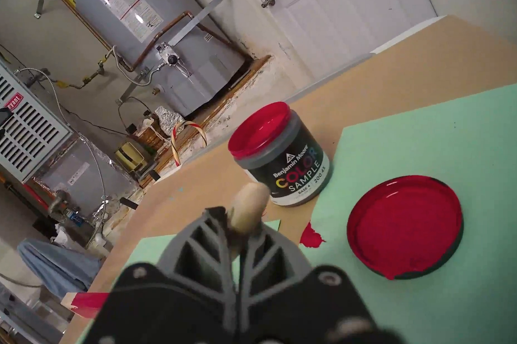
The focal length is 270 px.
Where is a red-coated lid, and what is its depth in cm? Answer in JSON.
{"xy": [404, 227], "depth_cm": 15.9}
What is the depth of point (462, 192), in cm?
15.2
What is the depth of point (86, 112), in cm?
194.6
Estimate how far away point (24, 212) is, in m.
1.520
